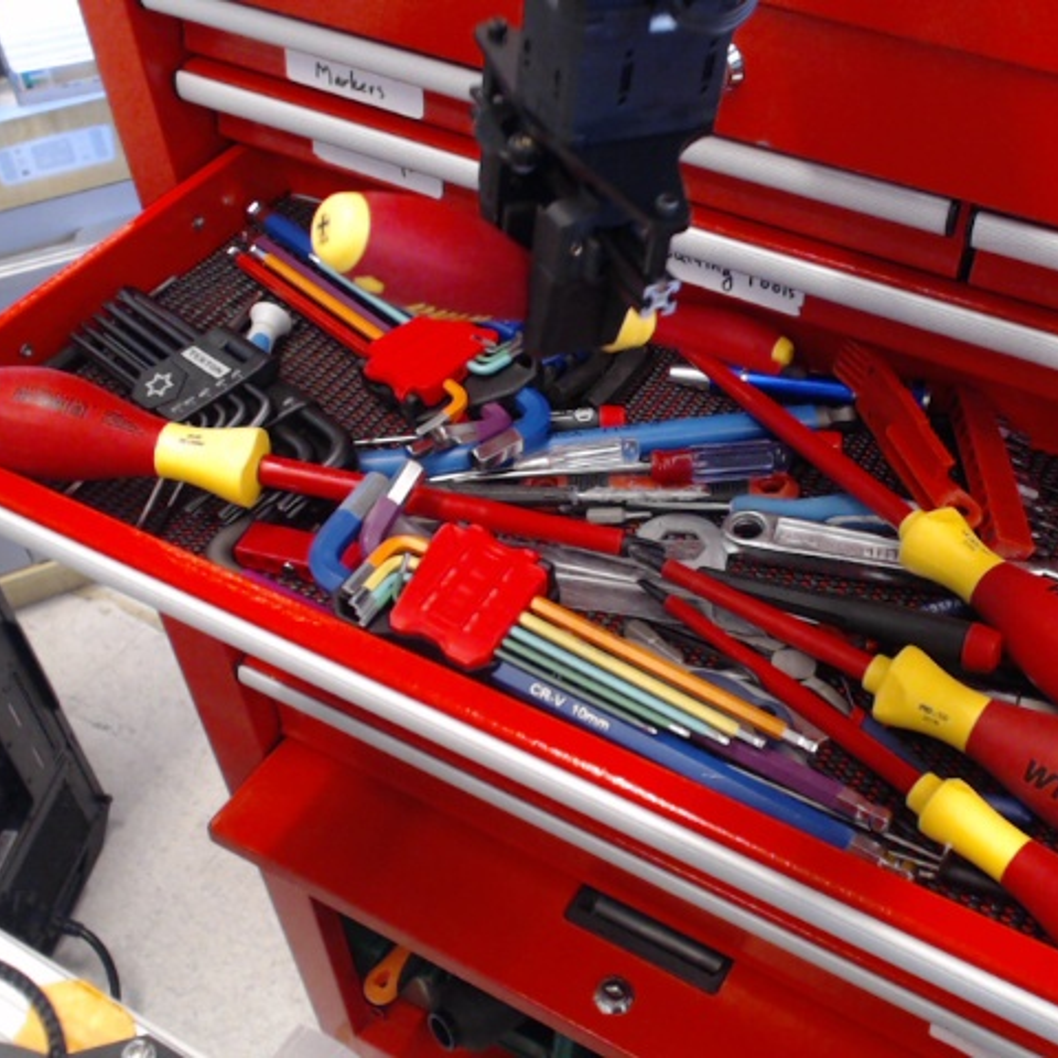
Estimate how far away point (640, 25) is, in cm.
31.0
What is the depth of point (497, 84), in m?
0.368
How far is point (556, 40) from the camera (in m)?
0.310
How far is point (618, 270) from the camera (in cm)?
32.6
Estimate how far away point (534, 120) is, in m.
0.329
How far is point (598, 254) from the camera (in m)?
0.333
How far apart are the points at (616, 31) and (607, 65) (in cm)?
0.8
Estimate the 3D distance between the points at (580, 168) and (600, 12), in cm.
3.6
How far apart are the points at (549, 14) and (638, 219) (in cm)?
5.2
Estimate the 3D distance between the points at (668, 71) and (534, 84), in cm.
3.3
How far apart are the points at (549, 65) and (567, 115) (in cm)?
1.2
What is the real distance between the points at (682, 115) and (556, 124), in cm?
3.3
